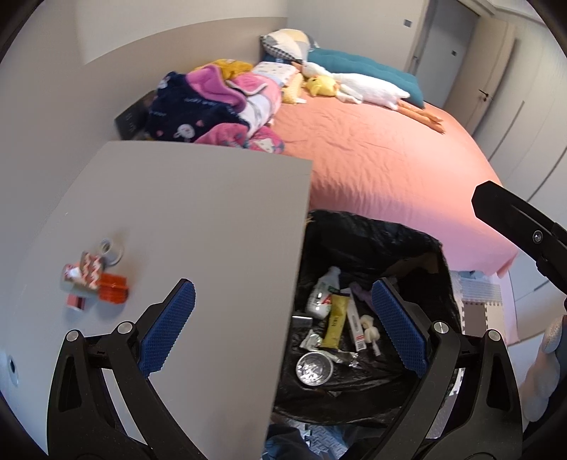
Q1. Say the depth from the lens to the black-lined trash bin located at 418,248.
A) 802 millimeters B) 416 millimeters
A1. B

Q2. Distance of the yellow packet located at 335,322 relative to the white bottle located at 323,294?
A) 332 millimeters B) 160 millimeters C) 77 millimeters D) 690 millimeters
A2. C

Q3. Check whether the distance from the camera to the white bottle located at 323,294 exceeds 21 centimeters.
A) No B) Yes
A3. B

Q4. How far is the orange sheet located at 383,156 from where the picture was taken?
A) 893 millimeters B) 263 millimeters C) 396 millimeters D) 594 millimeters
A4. A

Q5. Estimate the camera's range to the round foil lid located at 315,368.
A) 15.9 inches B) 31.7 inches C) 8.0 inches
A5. A

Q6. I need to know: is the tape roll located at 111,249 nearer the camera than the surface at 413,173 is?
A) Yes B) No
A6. A

